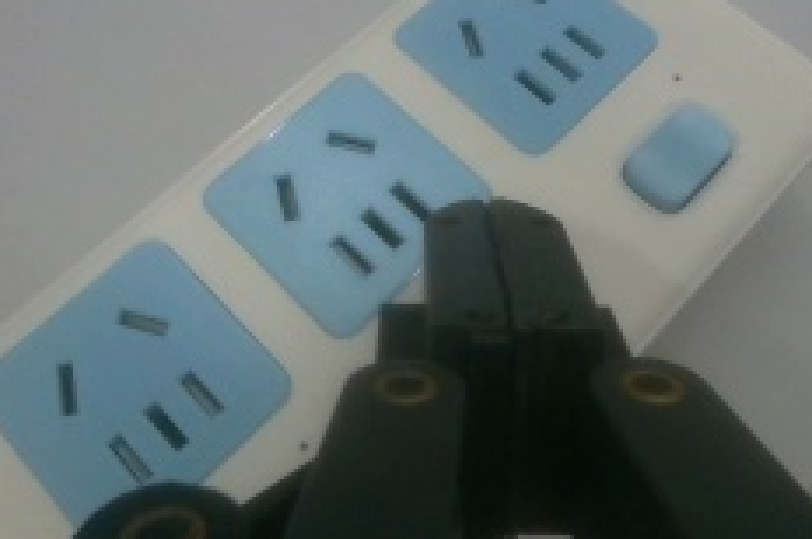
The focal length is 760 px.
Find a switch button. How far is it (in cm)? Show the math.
Pixel: (677, 155)
Opposite edges: (653, 130), (705, 182)
Size in the image = sqrt((705 - 653)^2 + (182 - 130)^2) = 74 px
Real size: about 1.2 cm
Distance from the camera = focal length * real size / size in the image = 760 * 1.2 / 74 = 12.3 cm
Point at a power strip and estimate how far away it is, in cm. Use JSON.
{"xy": [257, 302], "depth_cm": 11.4}
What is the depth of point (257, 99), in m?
0.16
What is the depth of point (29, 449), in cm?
10.6
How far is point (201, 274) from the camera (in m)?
0.12
